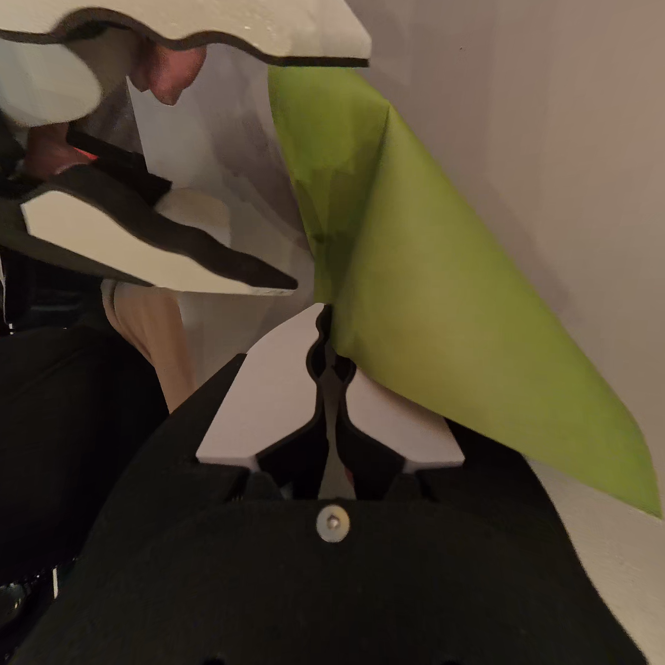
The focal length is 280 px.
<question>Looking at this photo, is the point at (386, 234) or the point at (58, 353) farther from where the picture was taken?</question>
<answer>the point at (58, 353)</answer>
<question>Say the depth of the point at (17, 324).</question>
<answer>about 0.335 meters</answer>
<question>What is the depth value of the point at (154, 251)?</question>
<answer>about 0.100 meters</answer>
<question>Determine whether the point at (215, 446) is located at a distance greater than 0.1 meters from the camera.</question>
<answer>no</answer>
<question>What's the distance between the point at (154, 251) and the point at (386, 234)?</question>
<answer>about 0.081 meters</answer>
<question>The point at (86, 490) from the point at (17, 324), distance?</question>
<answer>about 0.283 meters</answer>
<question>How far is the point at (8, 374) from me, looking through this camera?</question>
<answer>about 0.213 meters</answer>
